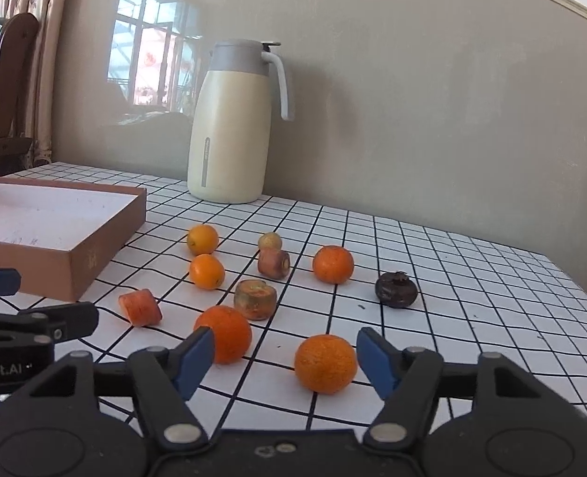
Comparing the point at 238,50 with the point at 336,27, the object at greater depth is the point at 336,27.
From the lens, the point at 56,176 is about 60.6 centimeters away.
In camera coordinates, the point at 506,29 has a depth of 49.9 centimeters.
